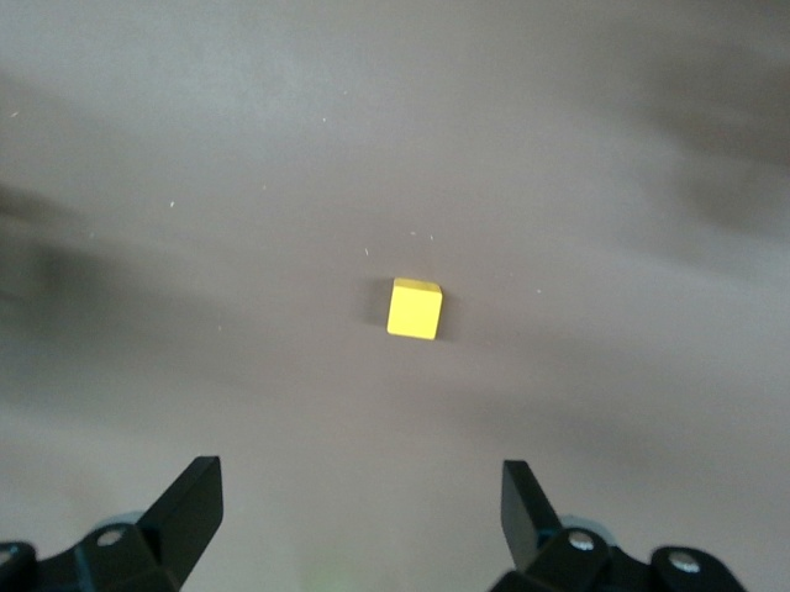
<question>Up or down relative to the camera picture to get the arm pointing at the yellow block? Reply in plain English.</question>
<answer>Should be up.</answer>
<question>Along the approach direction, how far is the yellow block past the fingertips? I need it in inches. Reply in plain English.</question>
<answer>Around 12.8 inches forward.</answer>
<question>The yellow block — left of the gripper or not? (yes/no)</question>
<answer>No</answer>
